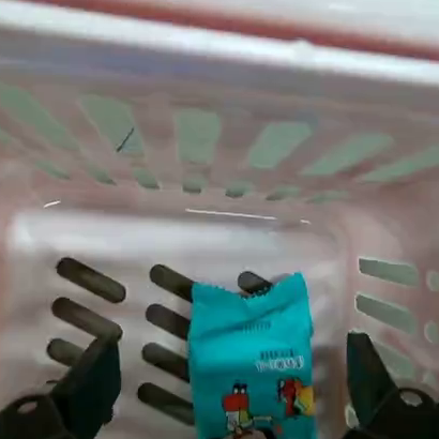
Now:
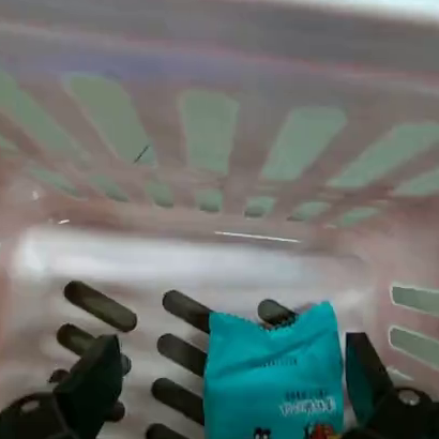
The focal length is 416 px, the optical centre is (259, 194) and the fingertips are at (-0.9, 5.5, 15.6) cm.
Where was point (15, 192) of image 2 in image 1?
[8, 177]
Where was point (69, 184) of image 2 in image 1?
[58, 170]
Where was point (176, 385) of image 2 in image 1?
[163, 349]
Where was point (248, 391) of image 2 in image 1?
[228, 352]
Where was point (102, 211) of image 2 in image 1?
[90, 192]
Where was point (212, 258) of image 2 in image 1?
[195, 234]
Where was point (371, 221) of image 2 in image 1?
[338, 202]
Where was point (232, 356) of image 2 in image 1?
[213, 321]
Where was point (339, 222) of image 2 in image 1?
[310, 202]
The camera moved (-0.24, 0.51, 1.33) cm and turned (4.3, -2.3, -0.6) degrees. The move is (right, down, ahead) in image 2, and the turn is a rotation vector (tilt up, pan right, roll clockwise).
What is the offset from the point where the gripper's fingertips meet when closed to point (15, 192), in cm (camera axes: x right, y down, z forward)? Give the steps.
Match in image 1: (8, 177)
Lens distortion: small
Without the rotation = (8, 177) rotated by (-4.3, 2.3, 0.6) degrees = (30, 206)
Shift in x = 30 - 15 = 15 px
Pixels from centre = 30 - 259 = -229 px
Depth = (focal length * move right - pixels from centre * move ahead) / shift = (416 * (-0.24) - (-229) * 1.33) / 15 = (-99.84 - (-304.57)) / 15 = 204.73 / 15 = 13.6 cm
Right of the camera = (x - centre x) * depth / focal length = (15 - 259) * 13.6 / 416 = -8.0 cm
Down from the camera = (y - centre y) * depth / focal length = (192 - 194) * 13.6 / 416 = -0.1 cm
Offset = (right, down, depth) - fingertips = (-8.0, -0.1, 13.6) - (-0.9, 5.5, 15.6) = (-7.1, -5.6, -2.0) cm
Would closing now pinch that exact spot? no
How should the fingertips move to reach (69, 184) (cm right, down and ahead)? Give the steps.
Match in image 1: (58, 170)
Lens distortion: small
Without the rotation = (58, 170) rotated by (-4.3, 2.3, 0.6) degrees = (79, 199)
Shift in y = 199 - 184 = 15 px
Pixels from centre = 199 - 194 = 5 px
Depth = (focal length * move down - pixels from centre * move ahead) / shift = (416 * 0.51 - 5 * 1.33) / 15 = (212.16 - 6.65) / 15 = 205.51 / 15 = 13.7 cm
Right of the camera = (x - centre x) * depth / focal length = (69 - 259) * 13.7 / 416 = -6.3 cm
Down from the camera = (y - centre y) * depth / focal length = (184 - 194) * 13.7 / 416 = -0.3 cm
Offset = (right, down, depth) - fingertips = (-6.3, -0.3, 13.7) - (-0.9, 5.5, 15.6) = (-5.4, -5.8, -1.9) cm
Would closing now pinch that exact spot? no
